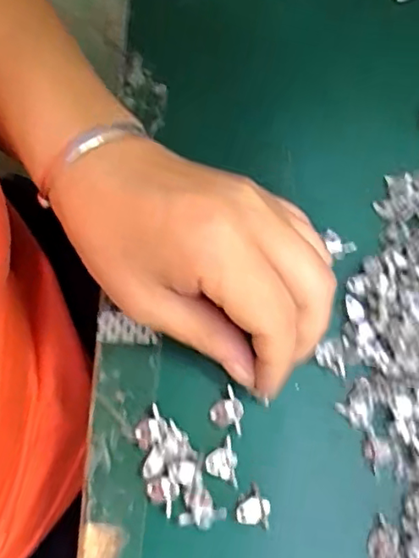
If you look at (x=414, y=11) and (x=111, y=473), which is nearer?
(x=111, y=473)

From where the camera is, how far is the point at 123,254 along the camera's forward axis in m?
0.217

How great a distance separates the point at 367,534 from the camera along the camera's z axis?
23.6 centimetres

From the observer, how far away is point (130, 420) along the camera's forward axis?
261mm

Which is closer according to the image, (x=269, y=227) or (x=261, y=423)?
(x=269, y=227)

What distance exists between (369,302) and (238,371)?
0.068 m

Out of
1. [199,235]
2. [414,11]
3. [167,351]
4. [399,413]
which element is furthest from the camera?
[414,11]

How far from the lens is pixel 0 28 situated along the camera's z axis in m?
0.258

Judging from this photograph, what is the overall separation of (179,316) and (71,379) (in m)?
0.140

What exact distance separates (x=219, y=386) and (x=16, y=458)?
0.412ft

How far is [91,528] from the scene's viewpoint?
250 mm

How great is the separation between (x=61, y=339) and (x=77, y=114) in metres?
0.152

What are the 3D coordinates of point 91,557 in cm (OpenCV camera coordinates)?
(-4.7, 11.3, 24.8)

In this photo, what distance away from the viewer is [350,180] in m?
0.479

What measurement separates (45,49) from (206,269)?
0.135 metres

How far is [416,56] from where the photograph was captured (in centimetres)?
36.3

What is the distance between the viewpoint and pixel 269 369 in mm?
229

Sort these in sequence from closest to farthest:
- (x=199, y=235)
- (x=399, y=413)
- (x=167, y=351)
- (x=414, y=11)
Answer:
(x=199, y=235) → (x=399, y=413) → (x=167, y=351) → (x=414, y=11)

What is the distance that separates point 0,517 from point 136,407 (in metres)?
0.114

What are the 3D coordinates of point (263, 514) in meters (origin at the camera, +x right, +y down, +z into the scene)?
(0.022, 0.094, 0.238)

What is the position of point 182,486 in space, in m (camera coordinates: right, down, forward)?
(-0.010, 0.084, 0.243)

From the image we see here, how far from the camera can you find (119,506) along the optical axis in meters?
0.250
